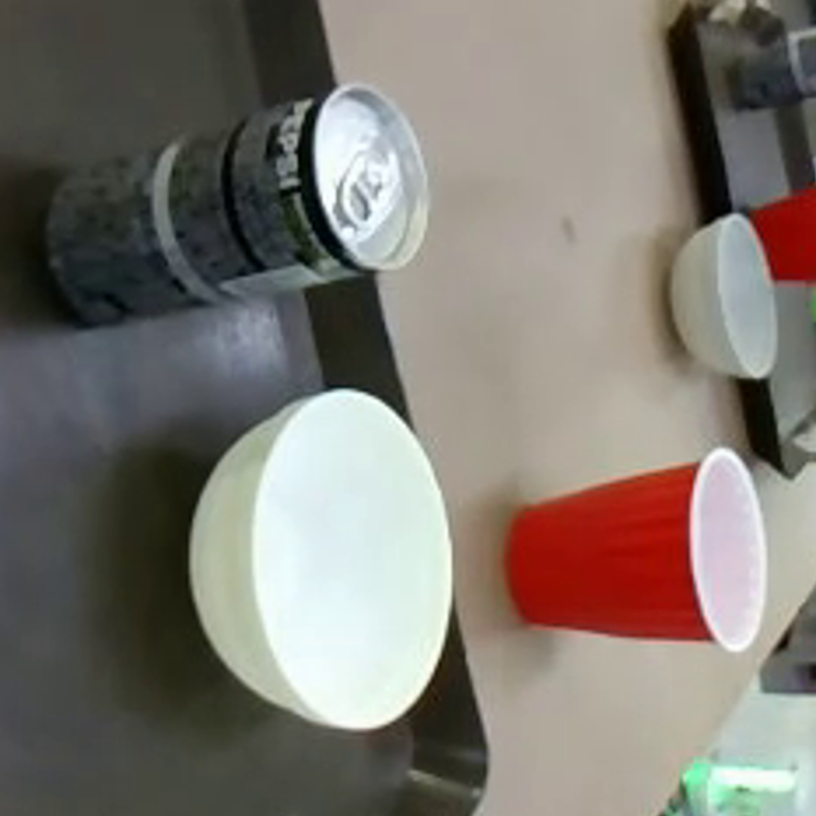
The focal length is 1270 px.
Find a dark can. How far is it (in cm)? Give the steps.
Location: (236, 208)
Edge pixels: (214, 132), (255, 295)
Span in pixels = √((255 − 214)² + (295 − 132)²) = 168 px
Real span ≈ 4.8 cm
Depth = focal length × real span / span in pixels = 1270 × 4.8 / 168 = 36.3 cm
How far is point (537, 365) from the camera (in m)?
0.67
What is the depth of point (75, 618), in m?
0.38
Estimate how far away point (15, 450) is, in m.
0.37
